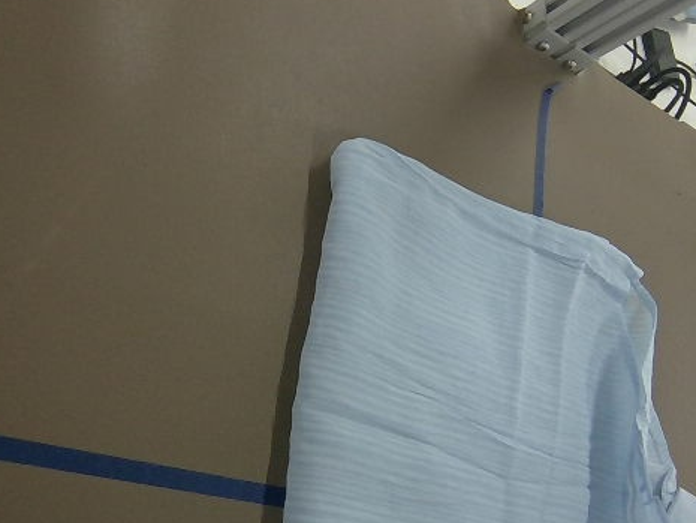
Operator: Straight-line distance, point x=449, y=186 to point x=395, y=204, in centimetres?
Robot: Approx. 5.3 centimetres.
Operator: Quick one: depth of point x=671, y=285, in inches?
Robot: Approx. 24.0 inches.
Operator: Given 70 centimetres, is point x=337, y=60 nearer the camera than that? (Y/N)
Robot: Y.
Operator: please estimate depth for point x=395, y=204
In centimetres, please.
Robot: Approx. 44.9 centimetres.
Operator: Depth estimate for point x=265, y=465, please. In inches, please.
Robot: Approx. 14.0 inches.
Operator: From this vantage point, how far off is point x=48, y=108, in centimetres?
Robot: Approx. 33.6 centimetres.
